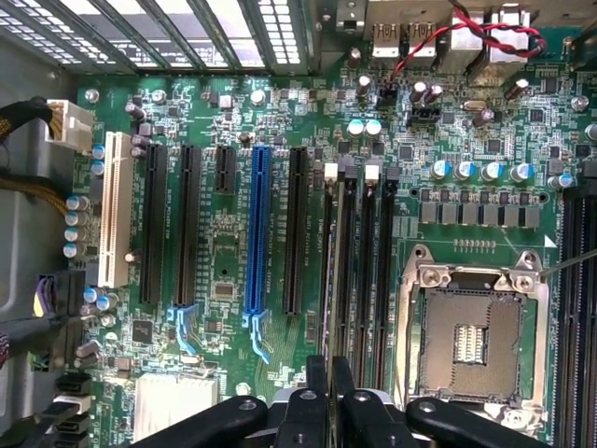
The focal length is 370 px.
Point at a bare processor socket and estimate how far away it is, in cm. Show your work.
Location: (471, 340)
Edges: (398, 336), (546, 342)
Apparent span = sqrt((546 - 398)^2 + (342 - 336)^2) = 148 px
True span: about 7.7 cm
Distance = focal length * true span / apparent span = 370 * 7.7 / 148 = 19.2 cm
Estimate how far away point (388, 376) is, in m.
0.20
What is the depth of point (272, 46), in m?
0.18
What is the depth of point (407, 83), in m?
0.20
